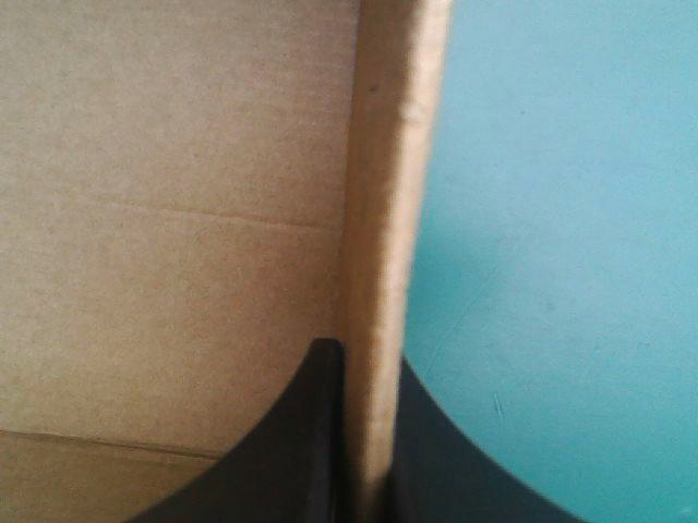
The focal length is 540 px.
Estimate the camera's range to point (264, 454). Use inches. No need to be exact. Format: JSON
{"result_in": 3}
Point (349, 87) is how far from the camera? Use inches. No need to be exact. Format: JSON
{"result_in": 6}
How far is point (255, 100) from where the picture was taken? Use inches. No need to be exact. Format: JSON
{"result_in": 6}
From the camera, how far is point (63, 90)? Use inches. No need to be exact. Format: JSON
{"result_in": 6}
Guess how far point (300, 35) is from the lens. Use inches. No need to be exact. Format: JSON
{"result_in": 6}
